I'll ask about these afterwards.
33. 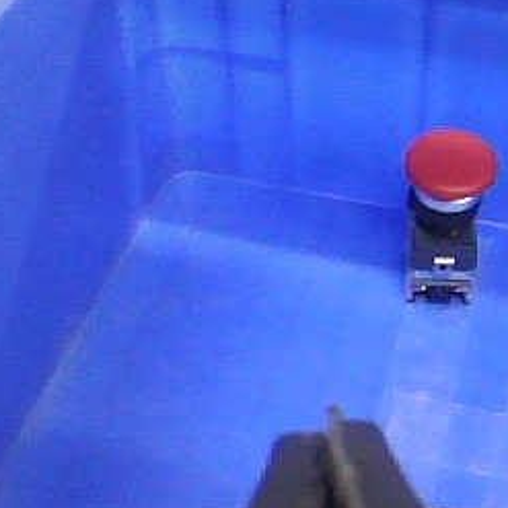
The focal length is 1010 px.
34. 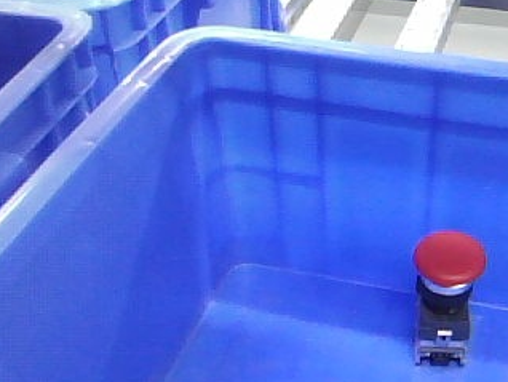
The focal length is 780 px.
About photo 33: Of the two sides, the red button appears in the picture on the right.
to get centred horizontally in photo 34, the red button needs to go left.
